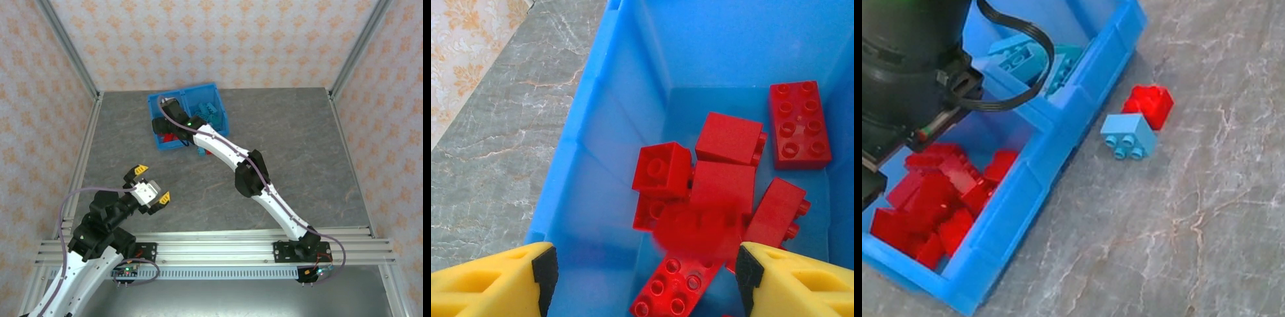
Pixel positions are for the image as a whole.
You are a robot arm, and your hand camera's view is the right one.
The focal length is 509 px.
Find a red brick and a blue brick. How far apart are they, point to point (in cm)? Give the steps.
Red brick: pixel (1147, 106), depth: about 41.5 cm
Blue brick: pixel (1128, 137), depth: about 38.9 cm
Difference in the image plane: about 3.0 cm
Depth difference = 41.5 - 38.9 = 2.6 cm
Straight-line distance = sqrt(difference in the image plane^2 + depth difference^2) = sqrt(3.0^2 + 2.6^2) = 4.0 cm
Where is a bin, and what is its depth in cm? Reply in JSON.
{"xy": [1021, 228], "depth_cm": 38.2}
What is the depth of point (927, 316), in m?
0.406
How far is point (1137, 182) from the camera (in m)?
0.393
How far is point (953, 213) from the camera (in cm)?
43.6
